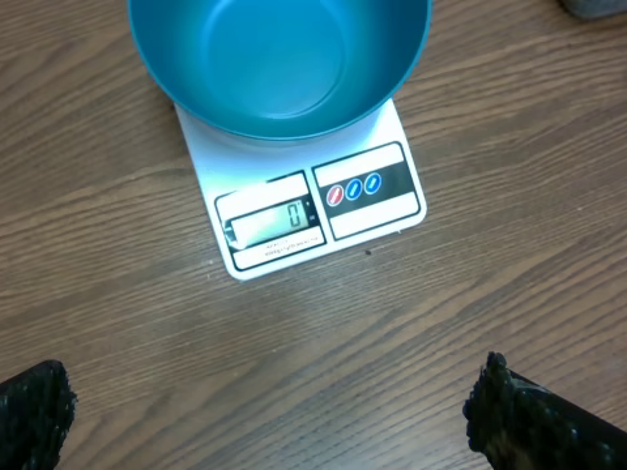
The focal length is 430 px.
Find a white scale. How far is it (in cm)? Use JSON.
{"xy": [308, 196], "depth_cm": 30.3}
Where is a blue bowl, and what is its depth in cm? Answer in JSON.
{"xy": [280, 67], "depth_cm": 29.5}
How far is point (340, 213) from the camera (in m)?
0.30
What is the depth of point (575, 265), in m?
0.32
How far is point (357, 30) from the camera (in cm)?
29.1
